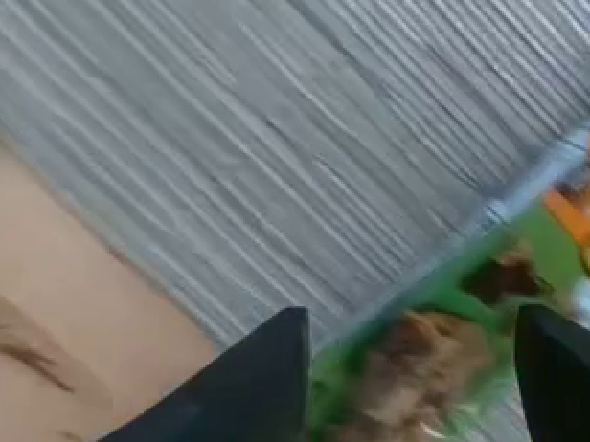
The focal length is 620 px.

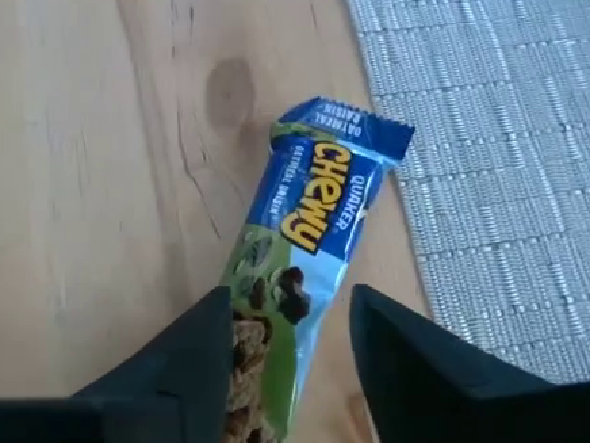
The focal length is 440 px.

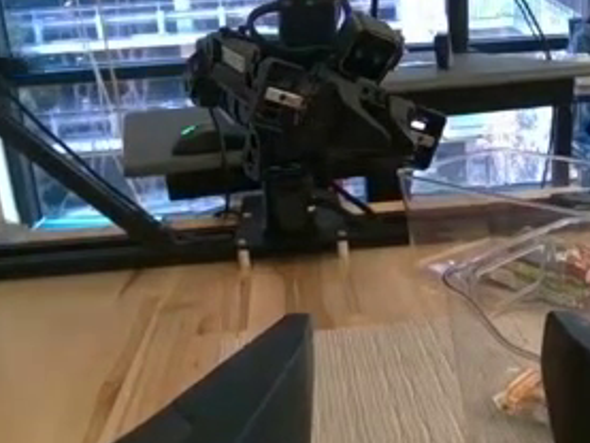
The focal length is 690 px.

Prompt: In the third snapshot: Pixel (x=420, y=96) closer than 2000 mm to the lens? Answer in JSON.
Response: {"result": true}

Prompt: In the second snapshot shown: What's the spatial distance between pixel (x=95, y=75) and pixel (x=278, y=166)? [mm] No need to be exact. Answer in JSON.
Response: {"result_mm": 71}

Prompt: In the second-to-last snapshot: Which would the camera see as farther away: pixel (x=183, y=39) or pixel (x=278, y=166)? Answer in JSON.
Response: {"result": "pixel (x=183, y=39)"}

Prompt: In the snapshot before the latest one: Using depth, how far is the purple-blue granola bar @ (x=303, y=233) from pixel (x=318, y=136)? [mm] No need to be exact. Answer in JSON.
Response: {"result_mm": 28}

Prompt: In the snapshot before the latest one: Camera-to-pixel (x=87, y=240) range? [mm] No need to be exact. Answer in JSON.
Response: {"result_mm": 122}

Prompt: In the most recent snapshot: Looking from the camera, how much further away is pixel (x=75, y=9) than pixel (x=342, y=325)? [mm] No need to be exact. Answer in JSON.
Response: {"result_mm": 2756}

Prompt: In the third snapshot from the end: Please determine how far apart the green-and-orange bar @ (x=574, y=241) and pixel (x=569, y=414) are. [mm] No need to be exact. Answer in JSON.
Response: {"result_mm": 43}

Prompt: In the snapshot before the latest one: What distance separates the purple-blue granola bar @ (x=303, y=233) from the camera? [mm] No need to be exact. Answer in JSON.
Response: {"result_mm": 107}

